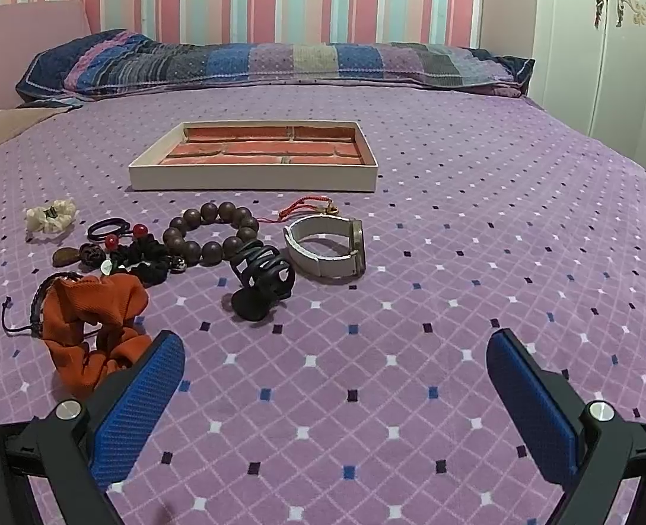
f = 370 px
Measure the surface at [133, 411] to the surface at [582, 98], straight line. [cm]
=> 180.4 centimeters
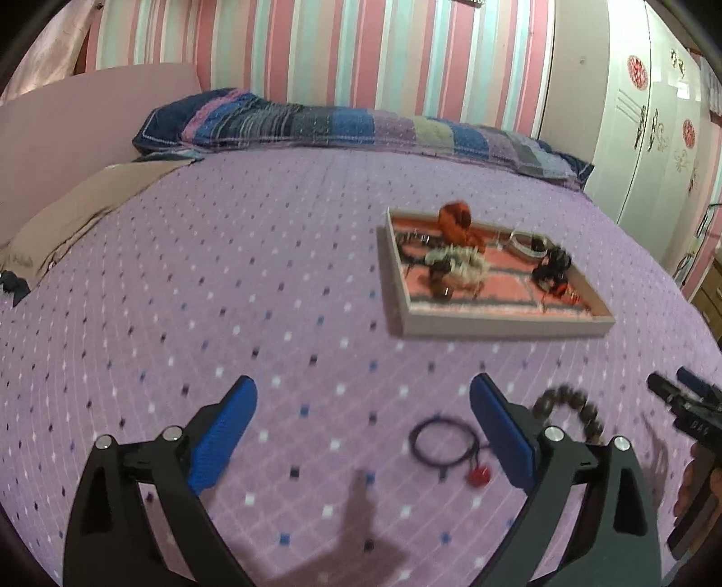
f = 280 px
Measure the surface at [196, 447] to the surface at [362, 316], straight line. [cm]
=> 23.2 centimeters
